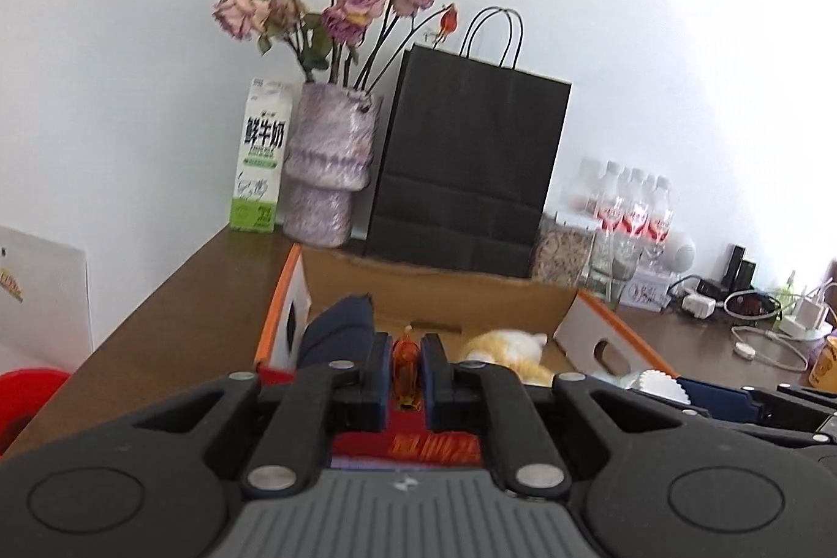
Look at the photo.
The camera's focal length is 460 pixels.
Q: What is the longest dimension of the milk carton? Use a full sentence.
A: The longest side of the milk carton is approximately 0.234 meters.
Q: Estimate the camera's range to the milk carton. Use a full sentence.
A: The milk carton appears at a camera distance of 0.646 meters.
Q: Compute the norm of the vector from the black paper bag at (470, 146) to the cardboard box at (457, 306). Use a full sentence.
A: Between the black paper bag at (470, 146) and the cardboard box at (457, 306), the distance is 0.272 meters.
